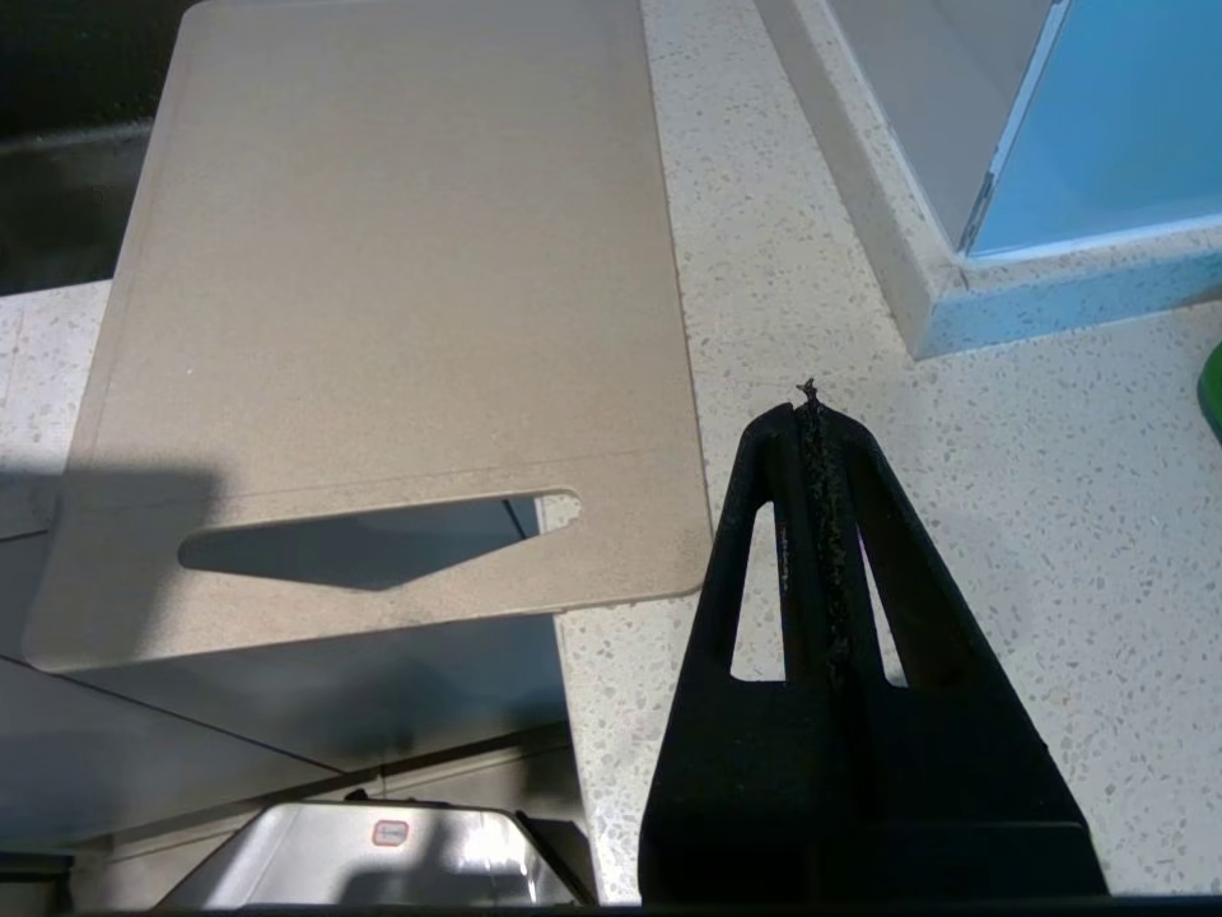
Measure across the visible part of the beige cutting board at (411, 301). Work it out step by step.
Real span ≈ 26.0 cm
Edge pixels: (99, 340), (675, 269)
Apparent span = √((675 − 99)² + (340 − 269)²) = 580 px
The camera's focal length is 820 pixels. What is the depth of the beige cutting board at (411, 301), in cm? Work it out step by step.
Distance = focal length × real span ÷ apparent span = 820 × 26.0 ÷ 580 = 36.8 cm
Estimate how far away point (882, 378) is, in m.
0.36
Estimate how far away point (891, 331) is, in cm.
37.3
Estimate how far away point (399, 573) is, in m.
0.33
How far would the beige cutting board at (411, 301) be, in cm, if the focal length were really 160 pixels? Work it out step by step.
Distance = focal length × real span ÷ apparent span = 160 × 26.0 ÷ 580 = 7.2 cm
